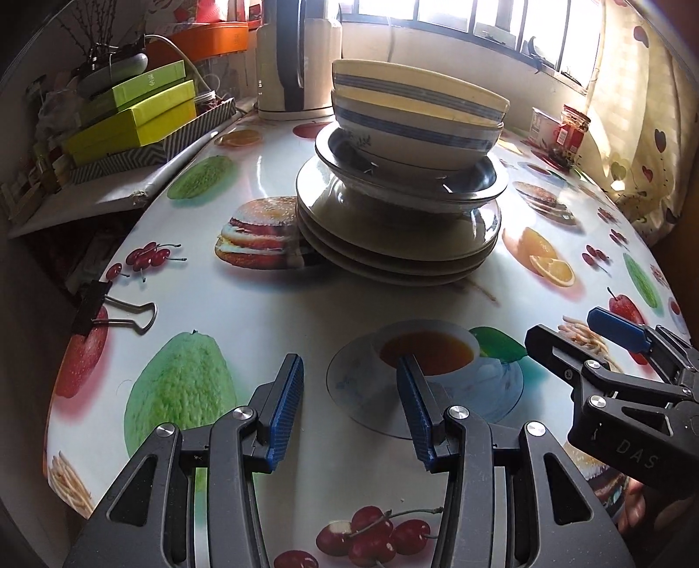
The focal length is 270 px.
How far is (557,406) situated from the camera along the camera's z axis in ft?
0.370

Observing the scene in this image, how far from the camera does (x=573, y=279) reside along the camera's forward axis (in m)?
0.175

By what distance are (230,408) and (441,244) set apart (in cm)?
14.2

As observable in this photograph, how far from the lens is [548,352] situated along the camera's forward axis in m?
0.107

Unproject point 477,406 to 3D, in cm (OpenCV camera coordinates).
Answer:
(6.7, 5.8, 11.8)

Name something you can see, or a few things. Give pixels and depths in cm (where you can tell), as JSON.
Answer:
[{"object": "binder clip", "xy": [109, 306]}, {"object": "shiny metal bowl", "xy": [480, 180], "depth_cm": 15.0}, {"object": "fruit-print table", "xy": [262, 314], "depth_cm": 14.6}]

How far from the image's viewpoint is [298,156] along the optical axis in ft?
0.866

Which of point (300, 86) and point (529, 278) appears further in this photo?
point (300, 86)

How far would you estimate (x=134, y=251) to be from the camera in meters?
0.175

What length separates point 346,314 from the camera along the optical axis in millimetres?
148

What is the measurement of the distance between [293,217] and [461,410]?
6.85 inches

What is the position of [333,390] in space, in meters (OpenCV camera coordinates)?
(-0.007, 0.047, 0.123)

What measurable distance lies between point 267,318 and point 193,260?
3.16 inches

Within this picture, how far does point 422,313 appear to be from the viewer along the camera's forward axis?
15.1cm

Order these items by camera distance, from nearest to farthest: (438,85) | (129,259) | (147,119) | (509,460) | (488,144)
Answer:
(509,460)
(438,85)
(488,144)
(129,259)
(147,119)

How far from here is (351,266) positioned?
15.0 centimetres

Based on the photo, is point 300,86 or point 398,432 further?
point 300,86

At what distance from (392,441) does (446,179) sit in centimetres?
14.5
